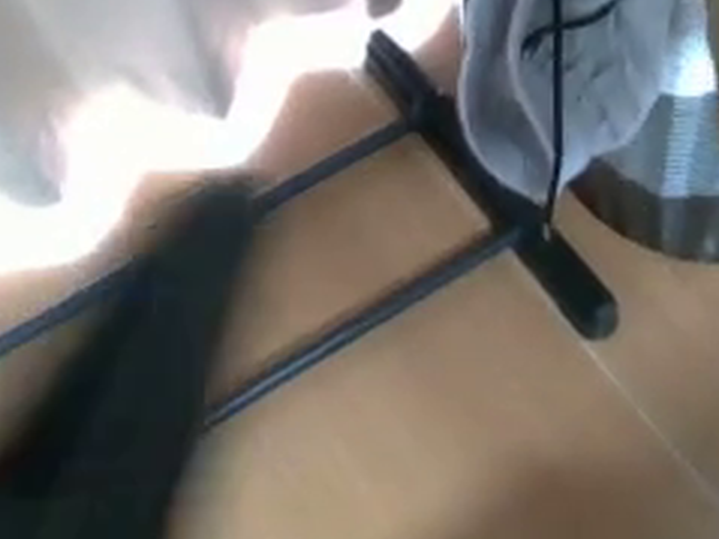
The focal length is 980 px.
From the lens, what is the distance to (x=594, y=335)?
0.840m

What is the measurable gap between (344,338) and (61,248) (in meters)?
0.285

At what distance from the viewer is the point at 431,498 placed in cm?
80.0

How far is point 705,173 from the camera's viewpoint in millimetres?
677

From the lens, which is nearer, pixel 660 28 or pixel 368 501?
pixel 660 28

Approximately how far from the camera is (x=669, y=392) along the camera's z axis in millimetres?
814

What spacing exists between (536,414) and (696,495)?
145mm

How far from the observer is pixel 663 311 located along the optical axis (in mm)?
846

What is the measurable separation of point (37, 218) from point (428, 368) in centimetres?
38.9

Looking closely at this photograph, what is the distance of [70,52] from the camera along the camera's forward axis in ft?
2.806

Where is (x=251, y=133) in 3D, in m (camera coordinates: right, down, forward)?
(-0.104, -0.135, 0.981)

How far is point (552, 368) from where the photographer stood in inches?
32.87

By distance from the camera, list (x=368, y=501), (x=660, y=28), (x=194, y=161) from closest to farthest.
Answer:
(x=660, y=28) → (x=368, y=501) → (x=194, y=161)

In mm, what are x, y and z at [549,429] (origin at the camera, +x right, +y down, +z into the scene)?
(157, 131, 813)

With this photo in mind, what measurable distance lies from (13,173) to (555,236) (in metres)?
0.475

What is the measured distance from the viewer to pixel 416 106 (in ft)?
3.123

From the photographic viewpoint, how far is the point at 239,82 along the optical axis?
96.5cm

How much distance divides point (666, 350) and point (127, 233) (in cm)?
51.2

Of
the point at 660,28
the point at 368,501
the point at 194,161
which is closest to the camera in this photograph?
the point at 660,28

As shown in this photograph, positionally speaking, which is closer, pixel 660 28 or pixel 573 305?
pixel 660 28

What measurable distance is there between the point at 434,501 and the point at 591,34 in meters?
0.438

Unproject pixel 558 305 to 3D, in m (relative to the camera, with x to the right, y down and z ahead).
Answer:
(0.175, 0.030, 0.858)
